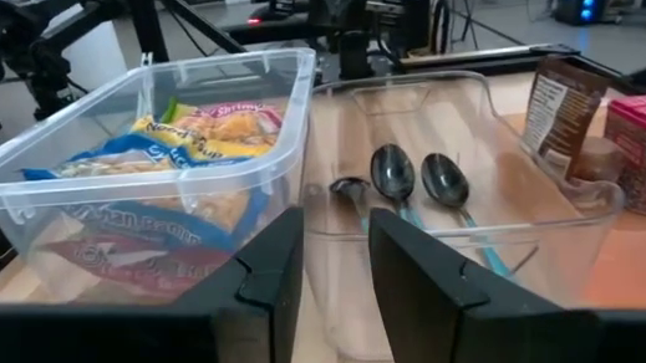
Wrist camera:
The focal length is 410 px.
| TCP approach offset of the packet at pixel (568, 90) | 9 in |
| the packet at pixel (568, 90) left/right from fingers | 8 in to the right |
